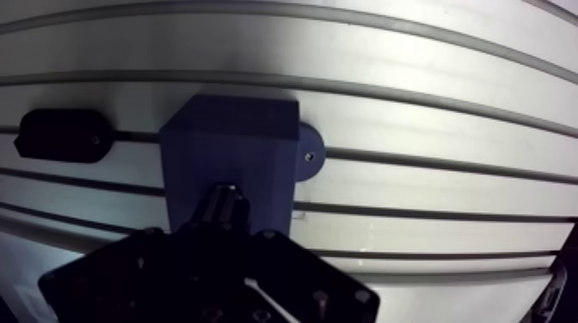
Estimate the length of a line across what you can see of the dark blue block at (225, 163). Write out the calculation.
Actual size ≈ 7.2 cm
Edge pixels: (163, 162), (295, 165)
Size in pixels = √((295 - 163)² + (165 - 162)²) = 132 px
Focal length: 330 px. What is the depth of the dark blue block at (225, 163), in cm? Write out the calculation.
Distance from the camera = focal length × actual size / size in pixels = 330 × 7.2 / 132 = 18.0 cm
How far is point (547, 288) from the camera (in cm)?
31.3
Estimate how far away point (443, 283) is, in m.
0.300
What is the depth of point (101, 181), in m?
0.271
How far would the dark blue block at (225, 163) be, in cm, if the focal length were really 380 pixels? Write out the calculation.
Distance from the camera = focal length × actual size / size in pixels = 380 × 7.2 / 132 = 20.7 cm
